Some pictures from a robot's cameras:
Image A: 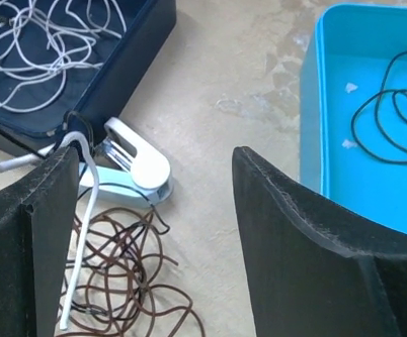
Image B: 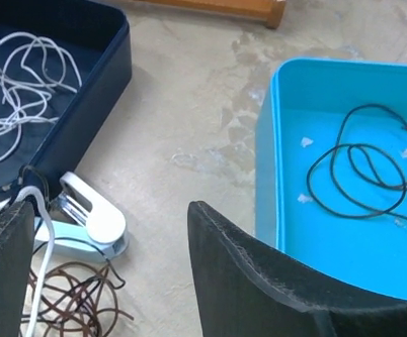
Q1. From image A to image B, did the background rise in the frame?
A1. no

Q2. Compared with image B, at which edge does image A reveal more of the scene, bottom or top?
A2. bottom

